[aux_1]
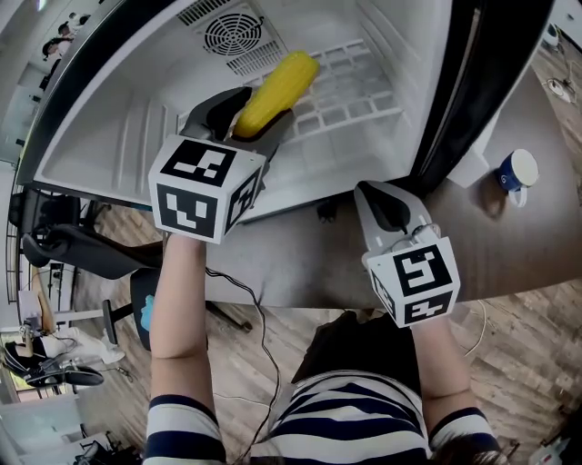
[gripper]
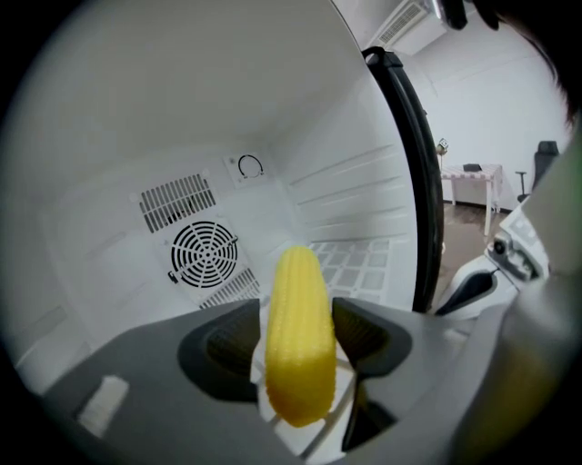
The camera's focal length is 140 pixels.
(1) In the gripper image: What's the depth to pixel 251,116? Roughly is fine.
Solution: 6 inches
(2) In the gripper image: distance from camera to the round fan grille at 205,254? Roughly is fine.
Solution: 6 inches
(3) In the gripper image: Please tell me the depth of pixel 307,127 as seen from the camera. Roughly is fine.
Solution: 7 inches
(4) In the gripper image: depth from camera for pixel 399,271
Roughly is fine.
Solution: 8 inches
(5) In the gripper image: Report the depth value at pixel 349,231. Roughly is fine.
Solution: 9 inches
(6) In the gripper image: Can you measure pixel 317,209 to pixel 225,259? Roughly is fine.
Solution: 7 inches
